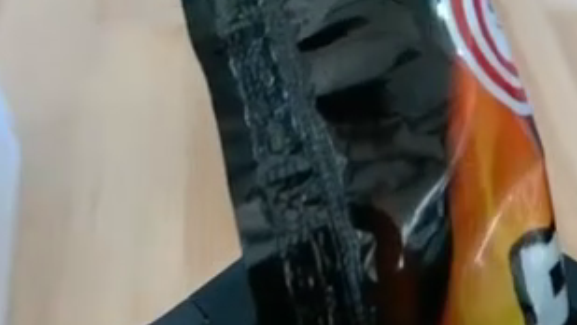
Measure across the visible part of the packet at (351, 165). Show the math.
Physical size ≈ 3.7 cm
Edges: (232, 195), (532, 121)
Size in pixels = √((532 - 232)² + (195 - 121)²) = 309 px
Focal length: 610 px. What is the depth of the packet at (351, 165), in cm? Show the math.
Distance from the camera = focal length × physical size / size in pixels = 610 × 3.7 / 309 = 7.3 cm
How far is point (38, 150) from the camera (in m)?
0.25
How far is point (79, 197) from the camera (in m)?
0.24
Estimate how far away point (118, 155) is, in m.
0.25
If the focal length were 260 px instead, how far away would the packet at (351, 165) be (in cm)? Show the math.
Distance from the camera = focal length × physical size / size in pixels = 260 × 3.7 / 309 = 3.1 cm
